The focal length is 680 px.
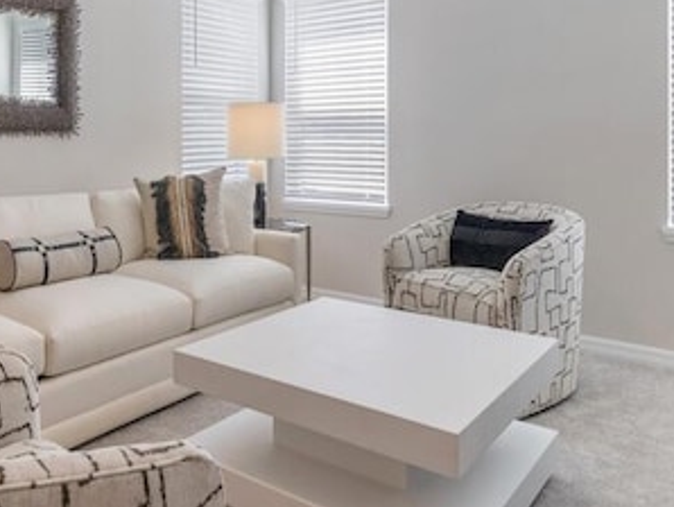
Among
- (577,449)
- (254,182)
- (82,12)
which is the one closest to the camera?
(577,449)

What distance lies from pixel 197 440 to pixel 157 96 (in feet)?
7.51

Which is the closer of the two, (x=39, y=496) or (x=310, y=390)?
(x=39, y=496)

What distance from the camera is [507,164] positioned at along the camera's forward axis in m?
4.13

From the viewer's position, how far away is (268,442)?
7.73ft

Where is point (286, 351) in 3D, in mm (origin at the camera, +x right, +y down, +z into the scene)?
(-177, 304, 2258)

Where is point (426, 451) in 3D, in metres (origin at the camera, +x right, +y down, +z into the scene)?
(0.20, 0.46, 1.78)

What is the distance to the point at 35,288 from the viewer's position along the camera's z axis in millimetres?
2736

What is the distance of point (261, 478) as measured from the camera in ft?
7.00

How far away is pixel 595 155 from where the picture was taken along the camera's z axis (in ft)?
12.7

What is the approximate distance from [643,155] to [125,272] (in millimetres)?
2694

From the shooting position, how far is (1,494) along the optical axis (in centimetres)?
83

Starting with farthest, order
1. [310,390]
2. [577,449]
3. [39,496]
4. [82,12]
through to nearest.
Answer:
1. [82,12]
2. [577,449]
3. [310,390]
4. [39,496]

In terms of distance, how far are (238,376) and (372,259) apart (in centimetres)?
271

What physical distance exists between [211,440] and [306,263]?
1630 millimetres

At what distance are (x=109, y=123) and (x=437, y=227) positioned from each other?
1.89 meters

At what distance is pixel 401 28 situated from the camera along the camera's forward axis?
4.33 m

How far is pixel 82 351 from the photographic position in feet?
8.08

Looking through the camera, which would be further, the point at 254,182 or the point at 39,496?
the point at 254,182

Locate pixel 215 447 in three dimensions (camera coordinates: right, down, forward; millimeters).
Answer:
(-410, 619, 2315)

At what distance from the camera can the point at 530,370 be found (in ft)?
7.28

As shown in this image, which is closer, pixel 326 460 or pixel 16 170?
pixel 326 460

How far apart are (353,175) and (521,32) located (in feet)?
4.59
